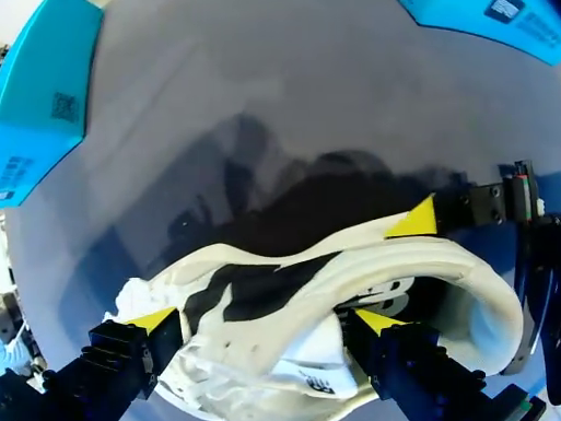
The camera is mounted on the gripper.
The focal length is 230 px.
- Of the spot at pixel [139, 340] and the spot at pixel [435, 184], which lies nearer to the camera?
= spot at pixel [139, 340]
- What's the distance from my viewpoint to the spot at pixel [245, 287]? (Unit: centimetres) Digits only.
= 11.8
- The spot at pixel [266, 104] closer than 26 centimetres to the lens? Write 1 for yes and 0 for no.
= 1
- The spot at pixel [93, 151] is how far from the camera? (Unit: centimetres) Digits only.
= 20.5
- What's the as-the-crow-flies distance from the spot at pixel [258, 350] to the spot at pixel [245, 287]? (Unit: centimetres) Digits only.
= 4.7
